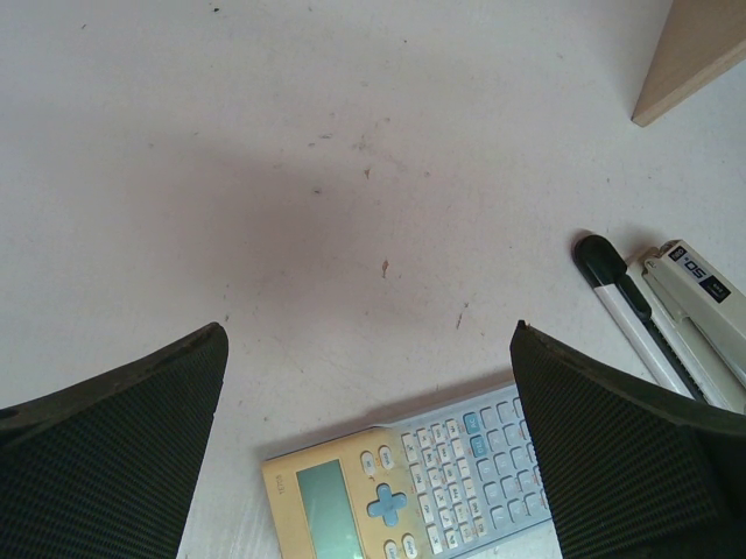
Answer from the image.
range to the calculator from gripper tips: 13.9 cm
